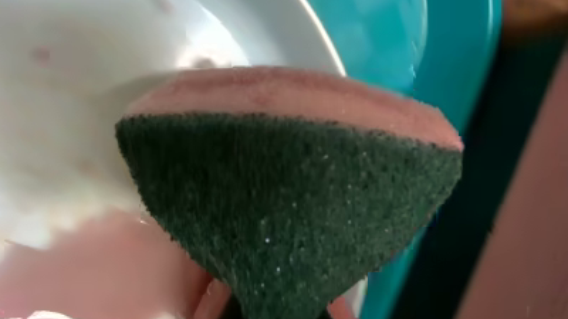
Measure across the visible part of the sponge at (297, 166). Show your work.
Actual size ≈ 4.2 cm
Edges: (216, 69), (380, 265)
Size in the image = √((380 - 216)² + (265 - 69)²) = 256 px
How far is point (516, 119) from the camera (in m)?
0.122
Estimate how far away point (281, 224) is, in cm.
6.7
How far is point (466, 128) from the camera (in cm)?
14.0
